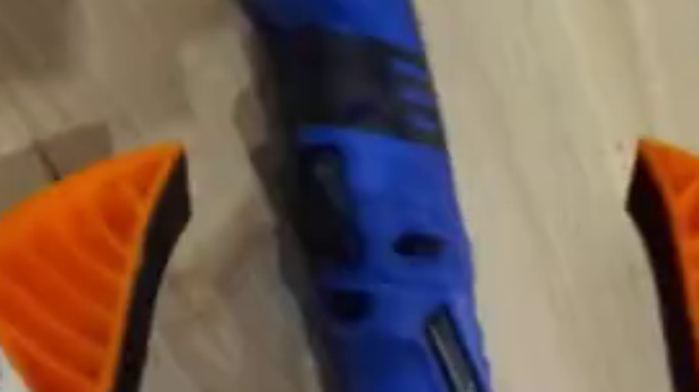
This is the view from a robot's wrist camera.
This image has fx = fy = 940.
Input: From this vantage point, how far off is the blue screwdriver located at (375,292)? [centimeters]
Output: Approx. 25.7 centimeters
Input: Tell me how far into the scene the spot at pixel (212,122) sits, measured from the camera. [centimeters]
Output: Approx. 25.5 centimeters
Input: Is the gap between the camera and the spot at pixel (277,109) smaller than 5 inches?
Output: No
